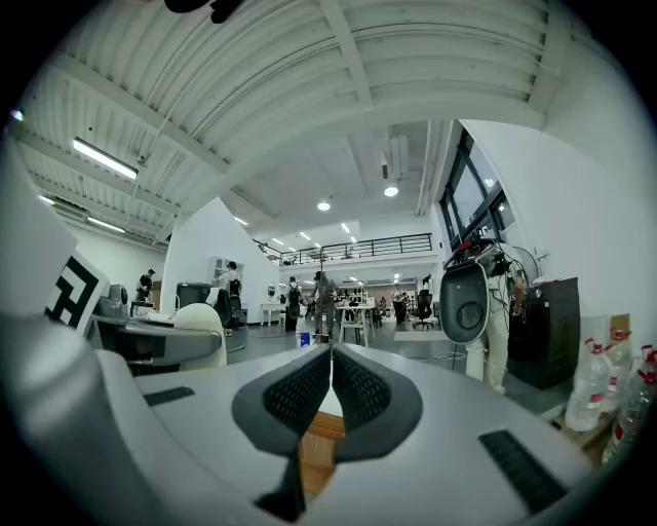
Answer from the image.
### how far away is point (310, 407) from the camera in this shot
Maybe 73 mm.

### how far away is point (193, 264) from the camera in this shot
Maybe 2870 mm.

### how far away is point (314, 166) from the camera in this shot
Maybe 4731 mm.

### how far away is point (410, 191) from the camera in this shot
Maybe 5437 mm.

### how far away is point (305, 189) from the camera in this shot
Maybe 5690 mm.

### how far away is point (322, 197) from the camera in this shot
Maybe 6090 mm.

